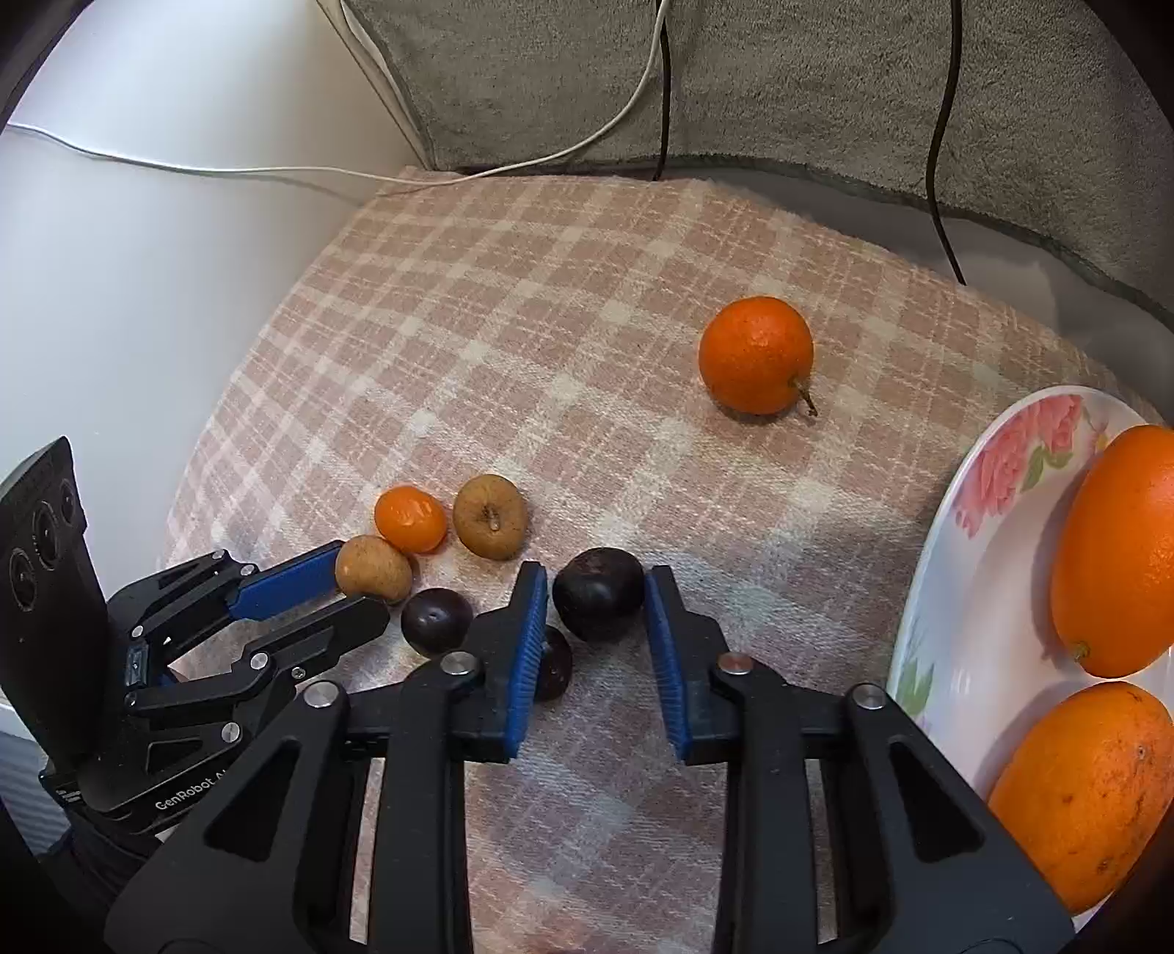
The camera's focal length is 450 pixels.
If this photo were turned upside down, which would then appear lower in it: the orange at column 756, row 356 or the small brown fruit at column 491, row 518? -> the orange
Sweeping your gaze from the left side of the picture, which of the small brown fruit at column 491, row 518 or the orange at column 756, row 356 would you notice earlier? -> the small brown fruit
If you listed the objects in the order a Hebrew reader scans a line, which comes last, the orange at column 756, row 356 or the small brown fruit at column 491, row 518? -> the small brown fruit
